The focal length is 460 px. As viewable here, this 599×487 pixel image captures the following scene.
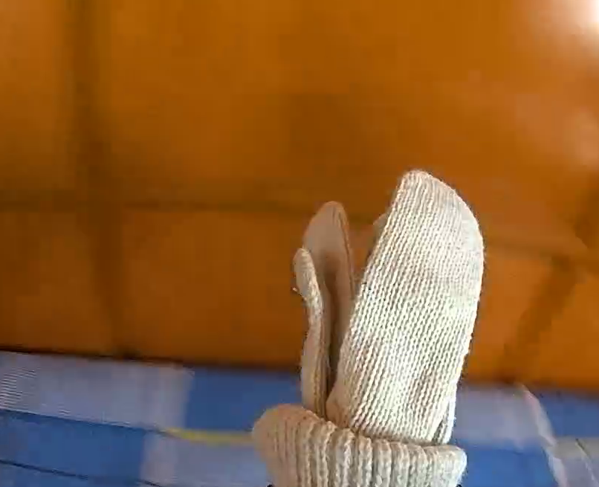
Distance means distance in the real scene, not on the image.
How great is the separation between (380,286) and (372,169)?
0.741 ft

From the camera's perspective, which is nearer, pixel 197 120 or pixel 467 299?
pixel 467 299

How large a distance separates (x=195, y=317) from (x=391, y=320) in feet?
1.022

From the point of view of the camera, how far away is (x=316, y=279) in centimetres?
11.1

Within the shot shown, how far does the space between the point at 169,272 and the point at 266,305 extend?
0.085 meters

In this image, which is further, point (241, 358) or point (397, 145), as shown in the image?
point (241, 358)

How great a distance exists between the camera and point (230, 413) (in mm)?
351

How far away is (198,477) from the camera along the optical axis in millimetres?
300

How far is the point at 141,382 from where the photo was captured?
1.206 ft

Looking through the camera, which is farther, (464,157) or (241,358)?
(241,358)

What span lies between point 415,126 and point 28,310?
35.8 centimetres

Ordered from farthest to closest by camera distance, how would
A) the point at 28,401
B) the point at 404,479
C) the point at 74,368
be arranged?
the point at 74,368
the point at 28,401
the point at 404,479

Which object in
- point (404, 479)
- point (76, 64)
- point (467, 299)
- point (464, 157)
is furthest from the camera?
point (464, 157)

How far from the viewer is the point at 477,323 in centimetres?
38.6

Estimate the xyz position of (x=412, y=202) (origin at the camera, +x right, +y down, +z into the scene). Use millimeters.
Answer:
(27, -10, 108)

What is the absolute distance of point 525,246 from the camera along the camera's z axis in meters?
0.340

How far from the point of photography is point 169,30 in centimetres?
25.7

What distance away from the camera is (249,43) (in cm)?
26.4

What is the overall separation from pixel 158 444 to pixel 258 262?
161 millimetres

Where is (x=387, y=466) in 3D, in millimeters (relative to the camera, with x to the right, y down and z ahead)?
(17, 42, 79)

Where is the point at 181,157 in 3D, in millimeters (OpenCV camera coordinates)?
(-80, -62, 305)

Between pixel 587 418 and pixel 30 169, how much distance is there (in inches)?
22.13

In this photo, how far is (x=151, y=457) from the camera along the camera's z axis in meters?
0.308
